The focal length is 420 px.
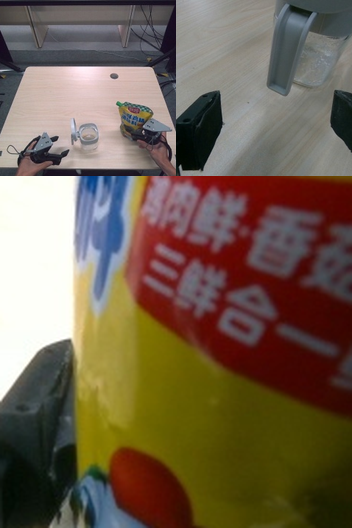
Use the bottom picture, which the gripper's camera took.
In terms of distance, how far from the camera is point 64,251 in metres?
0.292

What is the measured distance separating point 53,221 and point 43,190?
2.86 inches

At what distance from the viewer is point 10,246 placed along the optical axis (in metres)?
0.291

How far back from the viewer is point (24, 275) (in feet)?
0.865

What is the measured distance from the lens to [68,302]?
247mm

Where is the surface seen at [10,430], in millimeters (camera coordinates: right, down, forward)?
(-33, 16, 81)

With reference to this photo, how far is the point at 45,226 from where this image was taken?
31.9cm

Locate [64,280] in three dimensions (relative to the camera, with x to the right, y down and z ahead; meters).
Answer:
(-0.072, -0.046, 0.263)

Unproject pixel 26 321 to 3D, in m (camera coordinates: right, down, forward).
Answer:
(-0.084, -0.017, 0.229)

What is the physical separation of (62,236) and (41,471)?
26.2cm

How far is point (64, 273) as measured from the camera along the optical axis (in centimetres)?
27.1

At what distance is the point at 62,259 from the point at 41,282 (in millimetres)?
33

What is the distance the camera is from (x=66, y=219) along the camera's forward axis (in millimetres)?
335

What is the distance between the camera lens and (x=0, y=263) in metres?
0.272

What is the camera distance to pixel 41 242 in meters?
0.300
